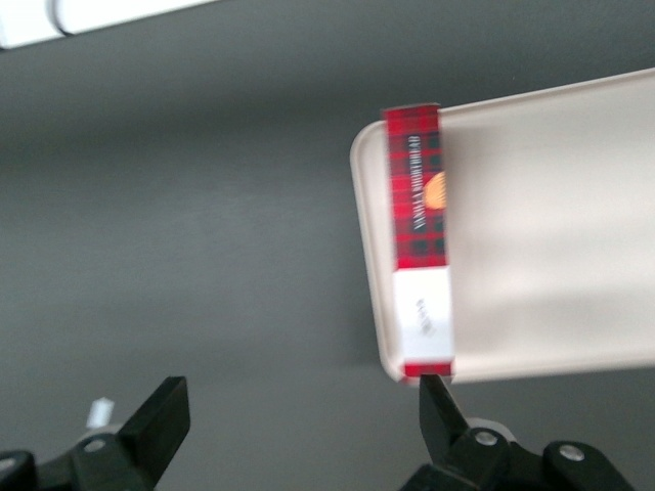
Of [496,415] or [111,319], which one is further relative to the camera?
[111,319]

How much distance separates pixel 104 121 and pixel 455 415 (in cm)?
46.3

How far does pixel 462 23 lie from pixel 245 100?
0.723 ft

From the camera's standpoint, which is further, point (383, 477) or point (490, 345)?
point (383, 477)

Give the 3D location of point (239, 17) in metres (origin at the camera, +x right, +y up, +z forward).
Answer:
(-0.091, 0.234, 0.396)

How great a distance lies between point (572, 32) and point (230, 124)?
33.0 cm

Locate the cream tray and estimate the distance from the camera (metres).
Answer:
[553,225], 0.370 metres

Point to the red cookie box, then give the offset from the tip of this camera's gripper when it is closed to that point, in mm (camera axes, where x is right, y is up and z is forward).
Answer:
(419, 235), offset (77, 63, 127)

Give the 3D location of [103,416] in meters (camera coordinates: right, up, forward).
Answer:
(-0.272, -0.199, 0.473)

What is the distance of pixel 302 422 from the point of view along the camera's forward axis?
1.426ft

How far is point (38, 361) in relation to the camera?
47.8cm

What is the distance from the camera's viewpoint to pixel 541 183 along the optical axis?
368mm

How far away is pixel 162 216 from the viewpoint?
432mm

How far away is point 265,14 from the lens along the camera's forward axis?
392 mm

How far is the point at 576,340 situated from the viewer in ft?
1.245

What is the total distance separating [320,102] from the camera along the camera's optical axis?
393 mm

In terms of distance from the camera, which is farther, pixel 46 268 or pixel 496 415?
pixel 46 268

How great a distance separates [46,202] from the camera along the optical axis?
1.482 feet

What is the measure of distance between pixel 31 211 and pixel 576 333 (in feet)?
1.972
